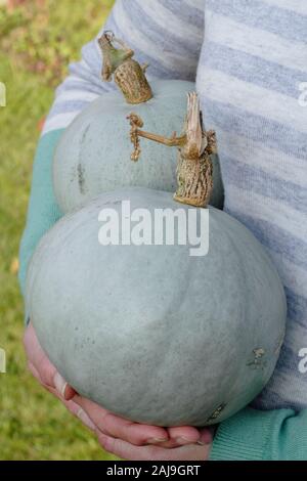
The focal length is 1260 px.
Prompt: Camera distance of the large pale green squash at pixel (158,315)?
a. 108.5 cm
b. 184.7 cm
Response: a.

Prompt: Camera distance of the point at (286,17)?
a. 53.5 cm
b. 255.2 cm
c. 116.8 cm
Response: c.

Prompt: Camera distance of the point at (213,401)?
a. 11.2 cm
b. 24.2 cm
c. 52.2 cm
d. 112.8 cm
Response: d.

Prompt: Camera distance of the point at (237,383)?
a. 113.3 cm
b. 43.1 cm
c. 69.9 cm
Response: a.

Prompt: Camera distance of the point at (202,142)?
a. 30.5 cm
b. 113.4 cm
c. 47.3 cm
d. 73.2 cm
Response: b.

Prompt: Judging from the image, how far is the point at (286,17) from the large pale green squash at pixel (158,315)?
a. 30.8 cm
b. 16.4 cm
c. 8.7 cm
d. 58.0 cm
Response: a.

